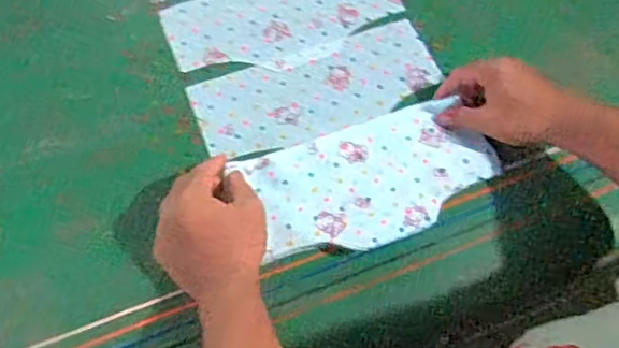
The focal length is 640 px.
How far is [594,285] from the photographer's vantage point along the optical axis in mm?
666

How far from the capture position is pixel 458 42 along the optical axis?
0.863m

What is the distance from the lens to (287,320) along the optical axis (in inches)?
24.25

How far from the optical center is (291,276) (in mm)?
634

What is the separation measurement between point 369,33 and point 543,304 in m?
0.370

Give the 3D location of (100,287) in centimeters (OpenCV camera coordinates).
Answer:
(-20.6, 11.2, 62.8)

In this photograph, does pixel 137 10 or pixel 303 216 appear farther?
pixel 137 10

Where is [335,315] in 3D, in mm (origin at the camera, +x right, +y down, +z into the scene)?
(26, 139, 627)

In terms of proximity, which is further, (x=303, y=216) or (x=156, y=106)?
(x=156, y=106)

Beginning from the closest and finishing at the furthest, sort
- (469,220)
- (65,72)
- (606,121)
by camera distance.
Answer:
(606,121)
(469,220)
(65,72)

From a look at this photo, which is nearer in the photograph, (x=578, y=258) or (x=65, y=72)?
(x=578, y=258)

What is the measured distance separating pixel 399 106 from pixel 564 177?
19.8 cm

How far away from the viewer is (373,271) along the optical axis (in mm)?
646

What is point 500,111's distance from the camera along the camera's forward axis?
66.5cm

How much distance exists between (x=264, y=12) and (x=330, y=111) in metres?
0.162

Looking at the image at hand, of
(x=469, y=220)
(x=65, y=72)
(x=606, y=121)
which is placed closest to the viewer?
(x=606, y=121)

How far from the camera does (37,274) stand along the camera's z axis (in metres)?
0.632

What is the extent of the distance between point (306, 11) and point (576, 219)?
0.400 meters

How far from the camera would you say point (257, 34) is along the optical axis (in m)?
0.770

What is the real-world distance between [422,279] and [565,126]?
0.679 ft

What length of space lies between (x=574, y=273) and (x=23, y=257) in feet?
1.857

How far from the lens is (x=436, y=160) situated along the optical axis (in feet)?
2.263

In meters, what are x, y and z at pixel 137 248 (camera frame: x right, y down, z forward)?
(-0.175, 0.076, 0.648)
